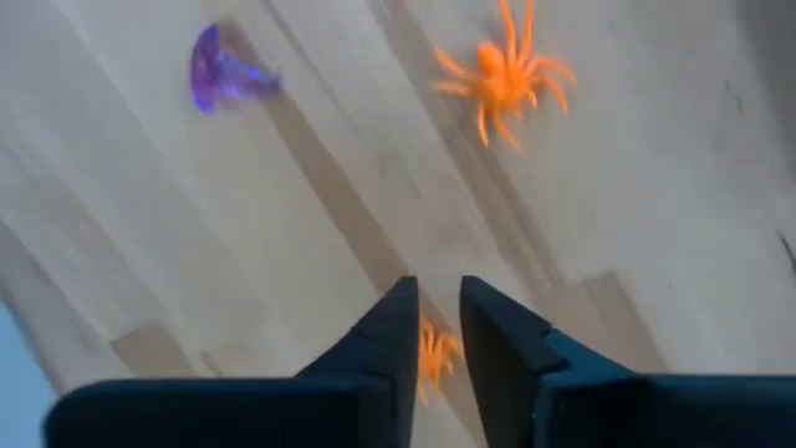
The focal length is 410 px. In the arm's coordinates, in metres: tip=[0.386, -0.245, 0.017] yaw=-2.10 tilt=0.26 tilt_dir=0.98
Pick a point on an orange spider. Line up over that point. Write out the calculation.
Orange spider: at (505, 76)
Where the gripper would land: (455, 263)
Error right in the image ≈ 0.011 m
Error up in the image ≈ 0.055 m
Image right, in the arm's axes = (cos(yaw), sin(yaw)) = (cos(-2.10), sin(-2.10)) = (-0.505, -0.863)
Image up, in the arm's axes = (-sin(yaw), cos(yaw)) = (0.863, -0.505)
Move = error right * image right + error up * image up = 0.011 * (-0.505, -0.863) + 0.055 * (0.863, -0.505) = (0.042, -0.037) m
Target = tip + move = (0.386, -0.245) + (0.042, -0.037) = (0.428, -0.282) m
Distance to move = sqrt(0.042^2 + (-0.037)^2) = 0.056 m
Lined up to begin with (within 0.02 m)? 0.056 >= 0.02, so no
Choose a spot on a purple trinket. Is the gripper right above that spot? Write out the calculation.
Purple trinket: at (223, 69)
Where the gripper would land: (455, 263)
Error right in the image ≈ -0.071 m
Error up in the image ≈ 0.057 m
Image right, in the arm's axes = (cos(yaw), sin(yaw)) = (cos(-2.10), sin(-2.10)) = (-0.505, -0.863)
Image up, in the arm's axes = (-sin(yaw), cos(yaw)) = (0.863, -0.505)
Move = error right * image right + error up * image up = -0.071 * (-0.505, -0.863) + 0.057 * (0.863, -0.505) = (0.085, 0.032) m
Target = tip + move = (0.386, -0.245) + (0.085, 0.032) = (0.471, -0.213) m
Distance to move = sqrt(0.085^2 + 0.032^2) = 0.091 m
Lined up (within 0.02 m)? 0.091 >= 0.02, so no
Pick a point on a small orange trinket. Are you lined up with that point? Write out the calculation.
Small orange trinket: at (433, 355)
Where the gripper would land: (455, 263)
Error right in the image ≈ -0.005 m
Error up in the image ≈ -0.037 m
Image right, in the arm's axes = (cos(yaw), sin(yaw)) = (cos(-2.10), sin(-2.10)) = (-0.505, -0.863)
Image up, in the arm's axes = (-sin(yaw), cos(yaw)) = (0.863, -0.505)
Move = error right * image right + error up * image up = -0.005 * (-0.505, -0.863) + (-0.037) * (0.863, -0.505) = (-0.029, 0.023) m
Target = tip + move = (0.386, -0.245) + (-0.029, 0.023) = (0.357, -0.222) m
Distance to move = sqrt((-0.029)^2 + 0.023^2) = 0.037 m
Lined up (within 0.02 m)? 0.037 >= 0.02, so no
